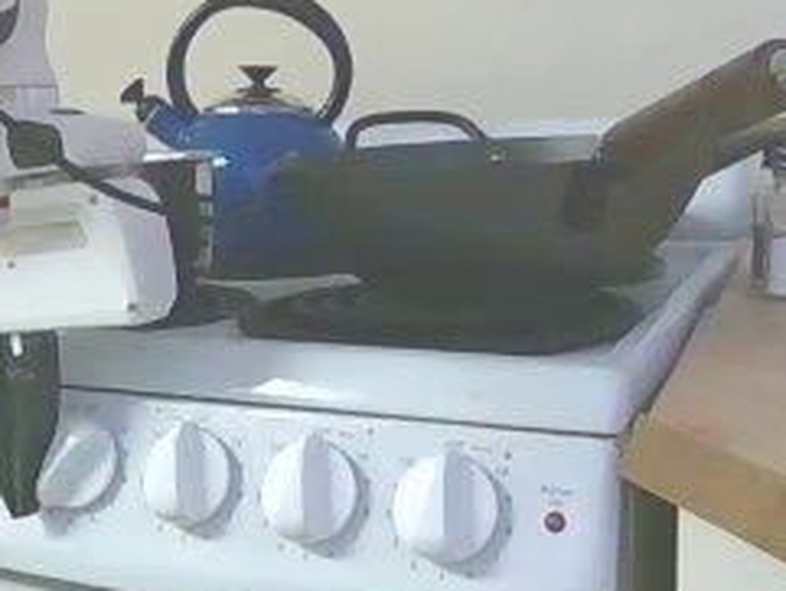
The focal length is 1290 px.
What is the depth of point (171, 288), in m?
0.645
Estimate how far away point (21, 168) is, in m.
0.632
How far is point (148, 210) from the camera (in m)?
0.642
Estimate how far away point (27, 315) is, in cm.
65.6
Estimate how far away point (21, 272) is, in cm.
65.6
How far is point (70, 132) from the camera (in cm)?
61.9
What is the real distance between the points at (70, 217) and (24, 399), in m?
0.102
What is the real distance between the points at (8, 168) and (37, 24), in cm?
8.4
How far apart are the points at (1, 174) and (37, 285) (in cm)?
5.9
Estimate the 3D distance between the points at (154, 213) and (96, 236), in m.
0.034
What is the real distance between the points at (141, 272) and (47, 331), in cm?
7.9
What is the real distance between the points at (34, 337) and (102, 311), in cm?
5.2
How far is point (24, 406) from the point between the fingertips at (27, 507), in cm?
5.9
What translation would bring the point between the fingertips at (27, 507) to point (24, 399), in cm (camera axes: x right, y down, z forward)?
0.1, -6.0, -1.8
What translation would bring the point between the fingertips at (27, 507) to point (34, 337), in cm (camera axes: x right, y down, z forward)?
0.7, -9.2, -2.4
